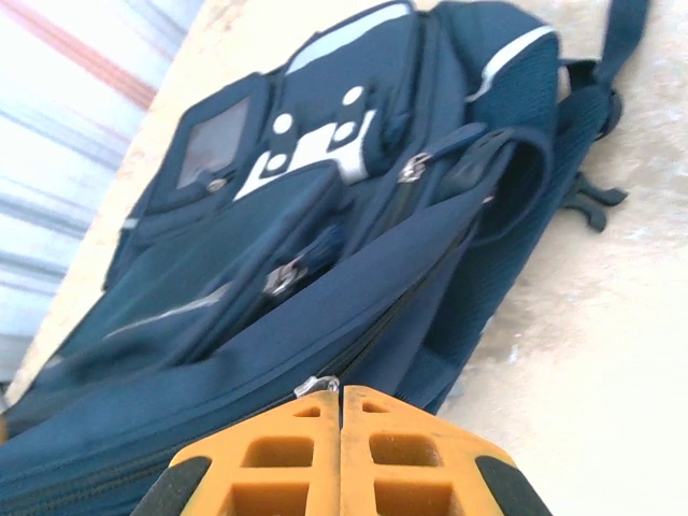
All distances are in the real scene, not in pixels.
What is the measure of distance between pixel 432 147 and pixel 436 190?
2.6cm

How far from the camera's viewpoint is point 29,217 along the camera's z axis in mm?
552

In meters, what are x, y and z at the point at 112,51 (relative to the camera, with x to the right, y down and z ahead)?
(-0.315, -0.277, 0.560)

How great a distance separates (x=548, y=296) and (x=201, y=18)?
600 mm

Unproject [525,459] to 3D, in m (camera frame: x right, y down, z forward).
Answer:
(0.102, 0.115, 0.237)

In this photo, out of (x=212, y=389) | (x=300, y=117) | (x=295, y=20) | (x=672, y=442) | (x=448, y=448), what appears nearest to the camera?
(x=448, y=448)

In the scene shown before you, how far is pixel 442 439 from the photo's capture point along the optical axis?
6.9cm

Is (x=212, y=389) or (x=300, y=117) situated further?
(x=300, y=117)

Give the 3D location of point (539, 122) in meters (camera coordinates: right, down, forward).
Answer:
(0.096, -0.067, 0.207)

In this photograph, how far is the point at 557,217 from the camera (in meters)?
0.27

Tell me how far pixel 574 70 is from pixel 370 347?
0.23 m

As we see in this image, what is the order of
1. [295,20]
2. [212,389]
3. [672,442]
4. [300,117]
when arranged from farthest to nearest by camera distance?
[295,20] > [300,117] > [672,442] > [212,389]

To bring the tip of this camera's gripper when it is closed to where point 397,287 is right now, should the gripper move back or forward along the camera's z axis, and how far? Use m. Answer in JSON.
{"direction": "forward", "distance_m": 0.068}

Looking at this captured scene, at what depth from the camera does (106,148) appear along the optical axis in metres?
0.59

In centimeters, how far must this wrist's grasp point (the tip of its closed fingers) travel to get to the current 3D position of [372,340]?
6.6

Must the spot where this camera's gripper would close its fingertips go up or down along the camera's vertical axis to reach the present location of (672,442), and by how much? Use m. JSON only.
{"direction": "down", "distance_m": 0.056}

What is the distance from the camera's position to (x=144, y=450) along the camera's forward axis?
14.6 centimetres

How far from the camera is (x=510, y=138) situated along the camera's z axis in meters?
0.19

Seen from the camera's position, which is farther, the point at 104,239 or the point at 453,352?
the point at 104,239

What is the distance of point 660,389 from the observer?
21.5 centimetres

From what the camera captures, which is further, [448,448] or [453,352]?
[453,352]

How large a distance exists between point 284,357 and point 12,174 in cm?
56.5

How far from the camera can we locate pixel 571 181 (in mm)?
242

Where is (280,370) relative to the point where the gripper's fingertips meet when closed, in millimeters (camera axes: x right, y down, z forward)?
(-24, 4, 52)

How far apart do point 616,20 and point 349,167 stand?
0.21 meters

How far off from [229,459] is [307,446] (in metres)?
0.01

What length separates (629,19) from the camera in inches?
10.75
